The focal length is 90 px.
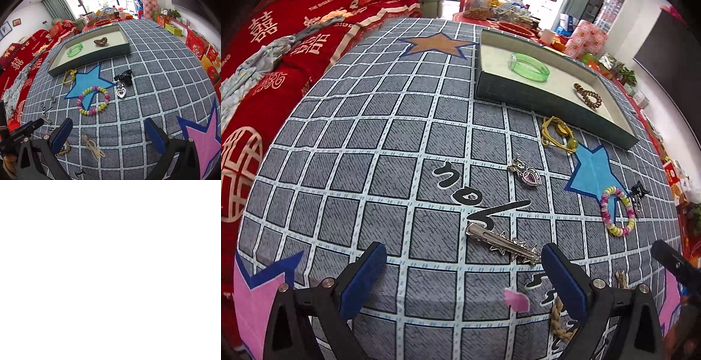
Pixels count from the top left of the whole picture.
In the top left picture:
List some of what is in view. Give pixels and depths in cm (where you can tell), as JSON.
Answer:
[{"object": "braided tan band", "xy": [64, 150]}, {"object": "beige clip", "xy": [93, 147], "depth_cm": 12.8}, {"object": "brown coil hair tie", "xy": [100, 40]}, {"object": "green bangle", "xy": [74, 50]}, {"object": "dark green tray", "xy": [88, 55], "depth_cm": 20.6}]

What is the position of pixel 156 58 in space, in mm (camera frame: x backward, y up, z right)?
(-178, 94, 125)

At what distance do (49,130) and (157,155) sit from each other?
248 millimetres

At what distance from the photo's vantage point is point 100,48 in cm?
25.3

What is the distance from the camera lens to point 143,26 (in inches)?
11.27

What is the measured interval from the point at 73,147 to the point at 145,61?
0.829ft

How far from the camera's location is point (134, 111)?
0.462 feet

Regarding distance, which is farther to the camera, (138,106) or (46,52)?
(46,52)

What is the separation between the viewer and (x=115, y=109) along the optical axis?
0.153 m

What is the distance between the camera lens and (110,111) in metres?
0.154

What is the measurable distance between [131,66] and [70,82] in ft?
0.550

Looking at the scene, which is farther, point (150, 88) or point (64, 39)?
point (64, 39)

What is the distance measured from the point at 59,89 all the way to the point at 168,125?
0.281 m

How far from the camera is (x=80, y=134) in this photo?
0.482ft

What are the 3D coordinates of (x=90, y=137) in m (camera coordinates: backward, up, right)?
(-0.140, -0.078, -0.032)

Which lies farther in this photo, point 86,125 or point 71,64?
point 71,64

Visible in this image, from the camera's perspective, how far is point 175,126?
0.345ft

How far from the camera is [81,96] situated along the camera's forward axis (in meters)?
0.184
